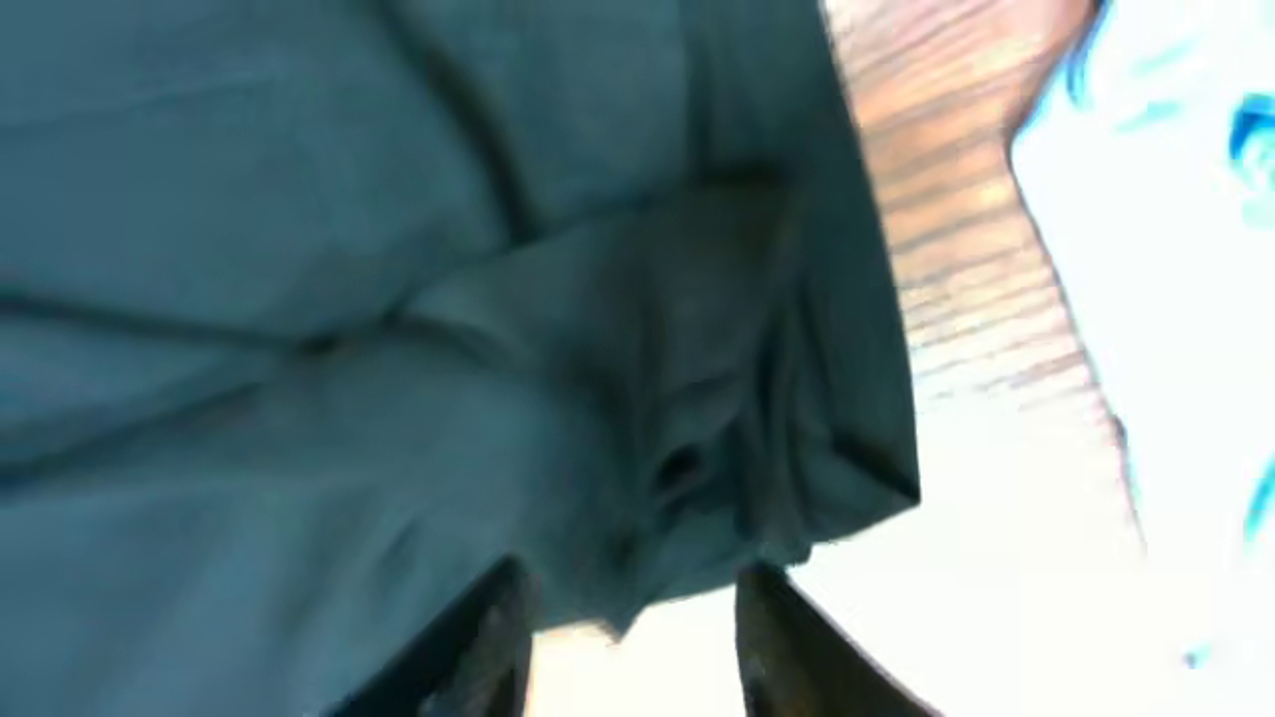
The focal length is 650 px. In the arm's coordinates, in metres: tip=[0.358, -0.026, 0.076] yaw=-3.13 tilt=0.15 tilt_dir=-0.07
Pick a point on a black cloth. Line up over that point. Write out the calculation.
Black cloth: at (449, 307)
Where the gripper would land: (676, 377)
Error right in the image ≈ -0.059 m
Error up in the image ≈ 0.015 m
Image right, in the arm's axes = (cos(yaw), sin(yaw)) = (cos(-3.13), sin(-3.13)) = (-1.000, -0.012)
Image up, in the arm's axes = (-sin(yaw), cos(yaw)) = (0.012, -1.000)
Move = error right × image right + error up × image up = -0.059 × (-1.000, -0.012) + 0.015 × (0.012, -1.000) = (0.059, -0.014) m
Goal = tip + move = (0.358, -0.026) + (0.059, -0.014) = (0.417, -0.040) m
Distance to move = √(0.059² + (-0.014)²) = 0.061 m
Lined up before moving (within 0.02 m)? 0.061 ≥ 0.02, so no
